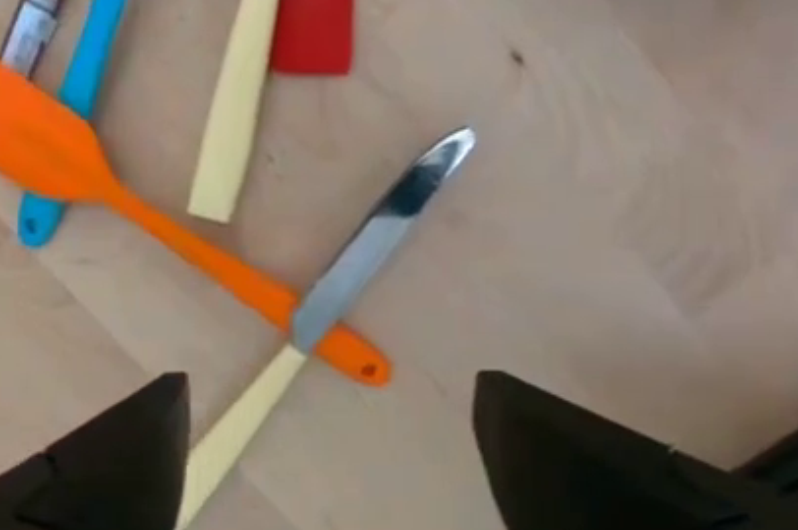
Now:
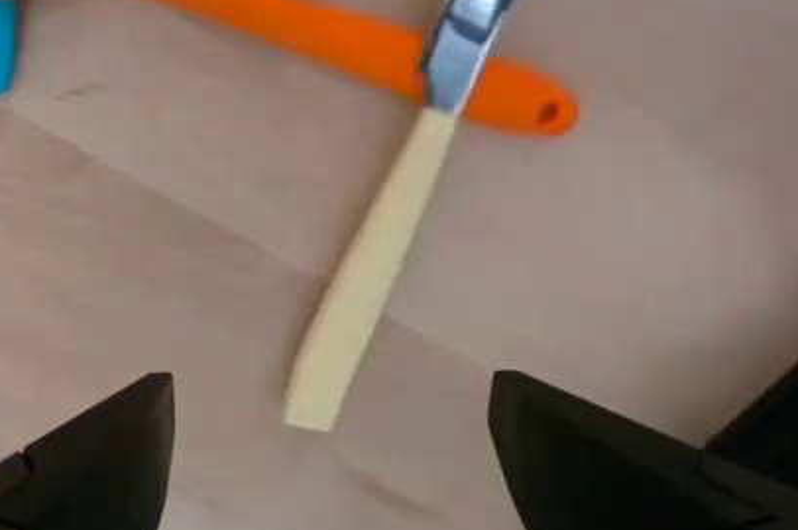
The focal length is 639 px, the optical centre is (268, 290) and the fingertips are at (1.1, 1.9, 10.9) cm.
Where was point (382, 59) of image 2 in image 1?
[270, 304]
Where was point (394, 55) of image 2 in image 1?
[278, 304]
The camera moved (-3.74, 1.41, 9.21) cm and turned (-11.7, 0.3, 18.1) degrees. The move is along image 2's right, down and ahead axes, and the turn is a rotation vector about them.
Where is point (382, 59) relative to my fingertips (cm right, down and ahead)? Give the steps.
Same point in image 1: (270, 304)
Lens distortion: small
Corrected for the turn = (270, 304) rotated by (11.7, -0.3, -18.1) degrees = (250, 174)
Disparity in x = 250 - 382 = -132 px
Pixels from centre = 250 - 268 = -18 px
Depth = (focal length * move right - pixels from centre * move ahead) / disparity = (639 * (-3.74) - (-18) * 9.21) / (-132) = (-2389.86 - (-165.78)) / (-132) = -2224.08 / (-132) = 16.8 cm
Right of the camera = (x - centre x) * depth / focal length = (382 - 268) * 16.8 / 639 = 3.0 cm
Down from the camera = (y - centre y) * depth / focal length = (59 - 290) * 16.8 / 639 = -6.1 cm
Offset = (right, down, depth) - fingertips = (3.0, -6.1, 16.8) - (1.1, 1.9, 10.9) = (1.9, -8.0, 5.9) cm
Between the fingers? no
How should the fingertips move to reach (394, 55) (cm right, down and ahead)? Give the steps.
Same point in image 1: (278, 304)
Lens distortion: small
Corrected for the turn = (278, 304) rotated by (11.7, -0.3, -18.1) degrees = (258, 171)
Disparity in x = 258 - 394 = -136 px
Pixels from centre = 258 - 268 = -10 px
Depth = (focal length * move right - pixels from centre * move ahead) / disparity = (639 * (-3.74) - (-10) * 9.21) / (-136) = (-2389.86 - (-92.1)) / (-136) = -2297.76 / (-136) = 16.9 cm
Right of the camera = (x - centre x) * depth / focal length = (394 - 268) * 16.9 / 639 = 3.3 cm
Down from the camera = (y - centre y) * depth / focal length = (55 - 290) * 16.9 / 639 = -6.2 cm
Offset = (right, down, depth) - fingertips = (3.3, -6.2, 16.9) - (1.1, 1.9, 10.9) = (2.2, -8.1, 6.0) cm
Between the fingers? no
